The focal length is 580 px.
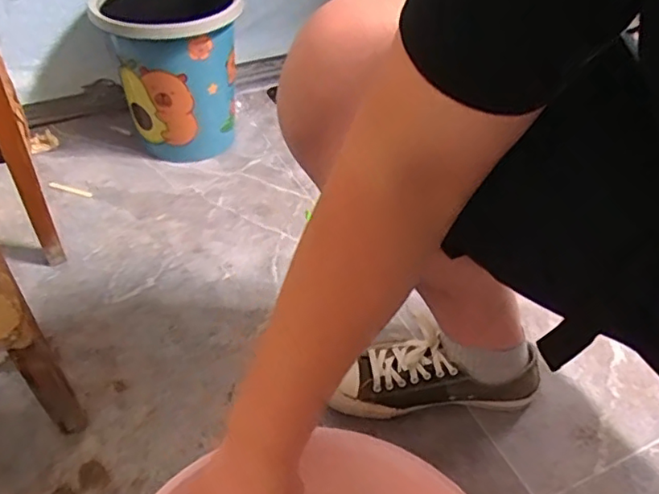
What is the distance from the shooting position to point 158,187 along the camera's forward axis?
108.3cm

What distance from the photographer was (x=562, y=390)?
781 millimetres

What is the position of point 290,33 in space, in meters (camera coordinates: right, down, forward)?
(-0.091, -0.484, 1.374)

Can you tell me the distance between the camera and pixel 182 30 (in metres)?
0.956

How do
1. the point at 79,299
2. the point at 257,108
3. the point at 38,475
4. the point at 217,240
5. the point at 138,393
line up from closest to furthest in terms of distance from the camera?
the point at 38,475
the point at 138,393
the point at 79,299
the point at 217,240
the point at 257,108

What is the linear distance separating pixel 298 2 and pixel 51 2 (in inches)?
20.00

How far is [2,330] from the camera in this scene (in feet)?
1.773

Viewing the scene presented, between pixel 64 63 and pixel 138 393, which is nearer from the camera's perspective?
pixel 138 393

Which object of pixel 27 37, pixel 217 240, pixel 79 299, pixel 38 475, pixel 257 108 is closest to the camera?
pixel 38 475

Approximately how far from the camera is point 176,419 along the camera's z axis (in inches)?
28.59

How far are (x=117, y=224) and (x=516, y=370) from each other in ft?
2.260

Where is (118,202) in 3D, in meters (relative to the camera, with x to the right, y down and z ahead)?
(-0.388, -0.080, 1.059)

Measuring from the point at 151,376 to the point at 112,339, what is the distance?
0.092 metres

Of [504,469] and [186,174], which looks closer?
[504,469]

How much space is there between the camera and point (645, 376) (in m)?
0.807

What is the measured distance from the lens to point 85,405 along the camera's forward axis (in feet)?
2.440

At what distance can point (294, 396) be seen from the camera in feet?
1.375

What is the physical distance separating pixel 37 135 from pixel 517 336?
975 millimetres

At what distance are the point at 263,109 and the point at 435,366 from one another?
2.604ft

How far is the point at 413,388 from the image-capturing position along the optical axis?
0.714 meters

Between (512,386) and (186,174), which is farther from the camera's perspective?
(186,174)

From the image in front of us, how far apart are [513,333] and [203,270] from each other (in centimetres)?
49.2

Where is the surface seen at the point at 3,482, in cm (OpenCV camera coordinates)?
(-38.4, 27.8, 64.5)
